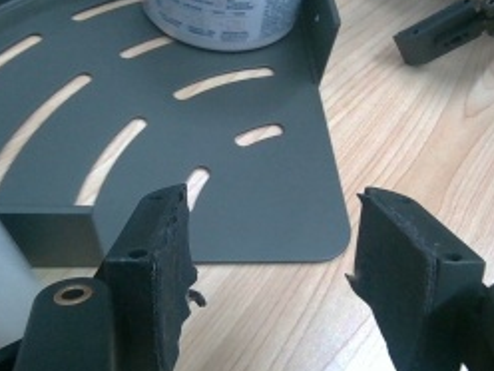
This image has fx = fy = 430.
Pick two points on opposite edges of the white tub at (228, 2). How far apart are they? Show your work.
True span ≈ 8.2 cm
Opposite edges: (144, 9), (297, 9)
Span in pixels = 297 − 144 = 153 px
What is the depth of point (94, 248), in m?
0.151
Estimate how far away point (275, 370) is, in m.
0.153
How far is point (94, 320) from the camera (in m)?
0.064
